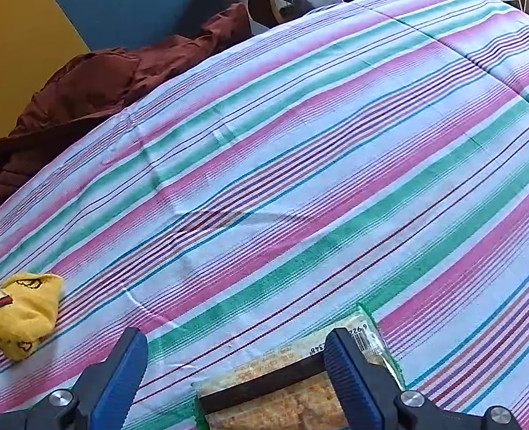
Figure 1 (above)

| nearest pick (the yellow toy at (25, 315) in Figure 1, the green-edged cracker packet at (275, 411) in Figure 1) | The green-edged cracker packet |
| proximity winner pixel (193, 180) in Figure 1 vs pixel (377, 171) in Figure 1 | Pixel (377, 171) in Figure 1 |
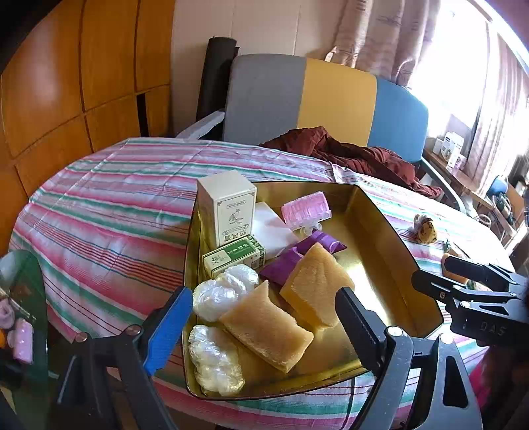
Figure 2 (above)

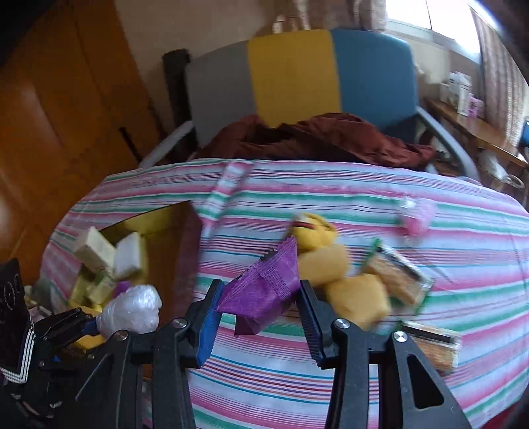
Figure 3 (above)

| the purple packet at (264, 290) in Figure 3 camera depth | 3.9 inches |
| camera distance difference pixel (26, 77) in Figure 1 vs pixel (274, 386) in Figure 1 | 19.7 inches |
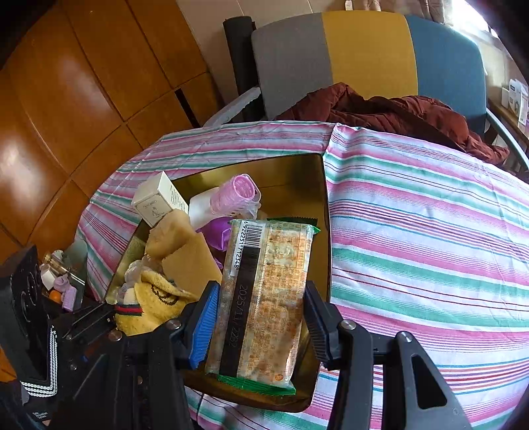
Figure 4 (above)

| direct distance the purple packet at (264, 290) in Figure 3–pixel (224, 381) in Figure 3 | 6.7 inches |
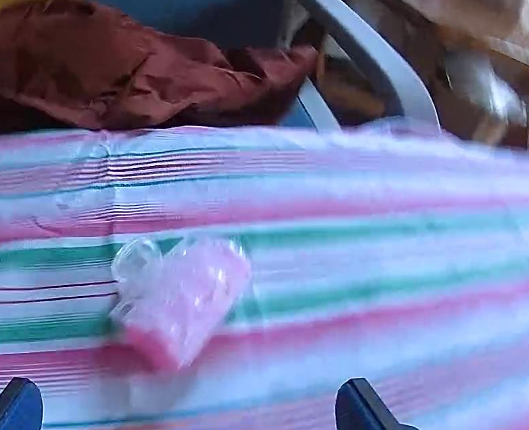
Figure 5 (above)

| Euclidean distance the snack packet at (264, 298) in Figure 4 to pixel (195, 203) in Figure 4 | 9.9 inches |
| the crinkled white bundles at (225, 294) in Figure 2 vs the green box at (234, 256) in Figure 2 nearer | The crinkled white bundles |
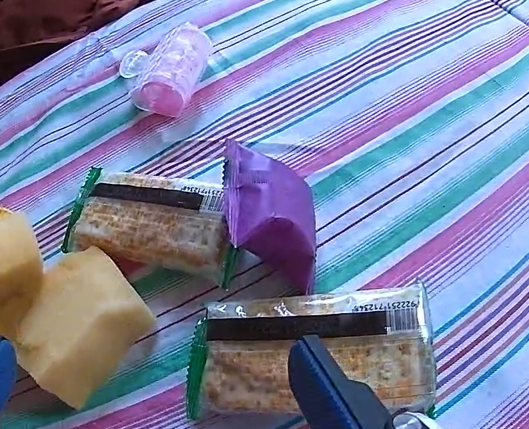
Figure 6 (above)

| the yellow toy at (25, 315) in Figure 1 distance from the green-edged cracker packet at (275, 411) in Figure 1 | 7.8 inches |
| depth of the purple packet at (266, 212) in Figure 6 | 6.7 inches |
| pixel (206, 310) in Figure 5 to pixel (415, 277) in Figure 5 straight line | 5.9 inches |
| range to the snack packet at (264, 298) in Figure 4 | 4.2 inches |
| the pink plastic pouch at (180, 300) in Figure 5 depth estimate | 7.2 inches |
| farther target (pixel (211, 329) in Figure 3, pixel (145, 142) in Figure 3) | Pixel (145, 142) in Figure 3 |
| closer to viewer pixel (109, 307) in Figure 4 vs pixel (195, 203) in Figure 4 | Pixel (109, 307) in Figure 4 |
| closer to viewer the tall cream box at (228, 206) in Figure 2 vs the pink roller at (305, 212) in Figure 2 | The tall cream box |
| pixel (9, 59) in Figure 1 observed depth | 23.4 inches |
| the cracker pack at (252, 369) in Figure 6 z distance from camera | 6.4 inches |
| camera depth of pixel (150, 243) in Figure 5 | 9.3 inches |
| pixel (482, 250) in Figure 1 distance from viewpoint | 6.7 inches |
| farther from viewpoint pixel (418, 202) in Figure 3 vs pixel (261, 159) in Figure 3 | Pixel (261, 159) in Figure 3 |
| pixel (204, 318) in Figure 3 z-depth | 3.2 inches |
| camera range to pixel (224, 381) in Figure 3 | 7.2 inches |
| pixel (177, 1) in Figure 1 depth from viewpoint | 27.8 inches |
